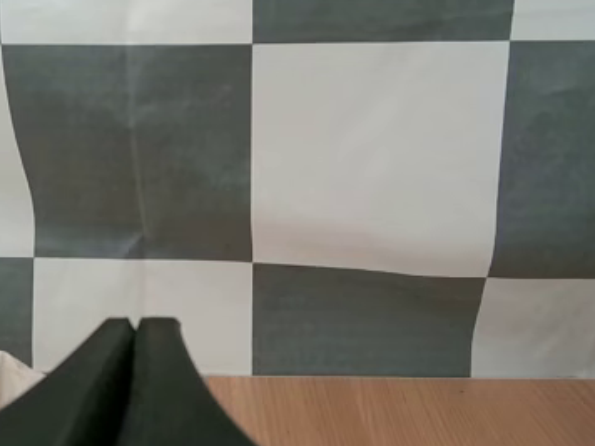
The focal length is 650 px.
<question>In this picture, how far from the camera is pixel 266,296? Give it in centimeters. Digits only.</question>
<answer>45.9</answer>
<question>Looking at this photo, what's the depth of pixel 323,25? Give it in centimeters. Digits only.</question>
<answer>38.7</answer>
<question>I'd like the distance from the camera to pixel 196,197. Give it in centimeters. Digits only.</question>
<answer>42.5</answer>
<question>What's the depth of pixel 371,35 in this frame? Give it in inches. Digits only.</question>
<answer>15.4</answer>
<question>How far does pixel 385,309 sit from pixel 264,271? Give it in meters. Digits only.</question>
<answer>0.088</answer>
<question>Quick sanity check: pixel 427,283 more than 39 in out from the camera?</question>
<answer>no</answer>
